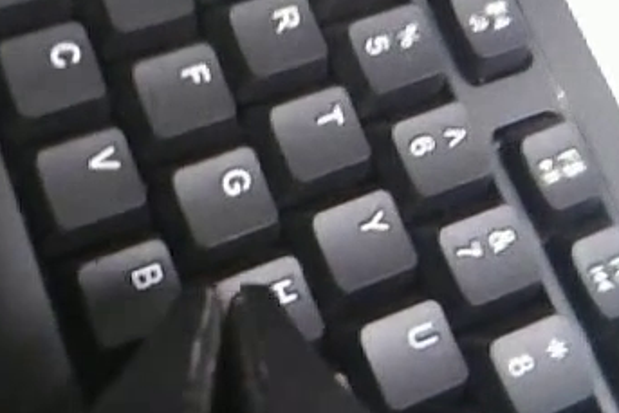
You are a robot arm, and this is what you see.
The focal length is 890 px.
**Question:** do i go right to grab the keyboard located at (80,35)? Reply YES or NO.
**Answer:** NO

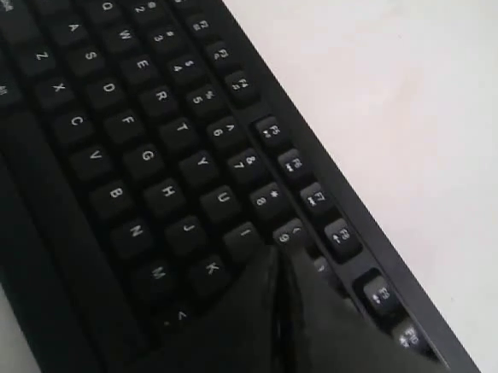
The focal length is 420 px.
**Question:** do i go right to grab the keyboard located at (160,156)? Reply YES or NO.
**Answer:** NO

